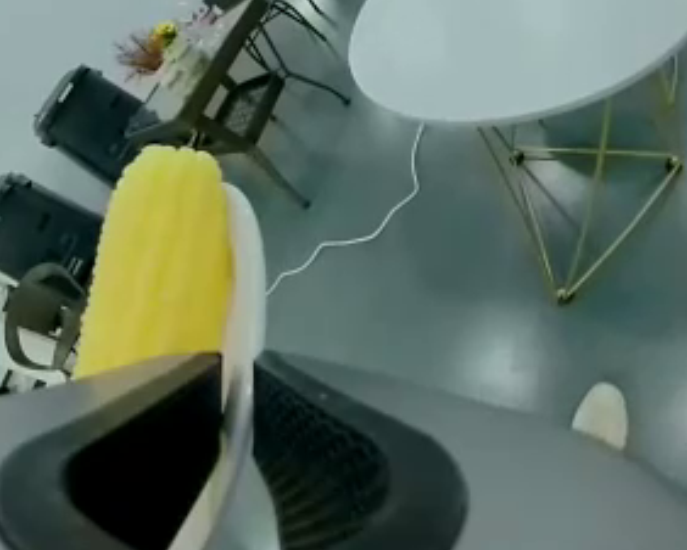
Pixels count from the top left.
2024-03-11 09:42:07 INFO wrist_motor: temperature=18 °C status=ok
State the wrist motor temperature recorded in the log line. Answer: The recorded wrist motor temperature is 18 °C.
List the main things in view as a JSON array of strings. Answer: ["corn", "white plate-like object", "gripper fingers", "round white table", "white cable", "wooden table or chair", "flowers", "black bins", "grey floor"]
The corn located at (x=154, y=259) or pixel (x=366, y=212): which one is nearer the camera? Answer: The corn located at (x=154, y=259).
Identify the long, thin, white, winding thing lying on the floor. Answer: It is a white cable.
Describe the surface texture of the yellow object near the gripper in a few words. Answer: Bumpy rows of kernels
